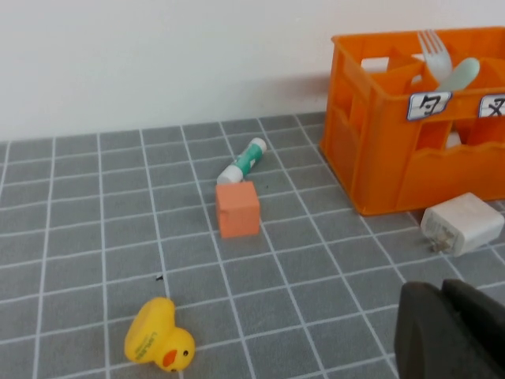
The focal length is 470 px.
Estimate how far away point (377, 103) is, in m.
0.406
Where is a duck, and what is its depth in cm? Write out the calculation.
Location: (153, 339)
Edges: (131, 324), (194, 341)
Size in the image = sqrt((194 - 131)**2 + (341 - 324)**2) = 65 px
Real size ~ 4.6 cm
Depth = focal length * real size / size in the image = 470 * 4.6 / 65 = 33.3 cm
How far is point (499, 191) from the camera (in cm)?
49.1
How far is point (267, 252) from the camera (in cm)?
43.5
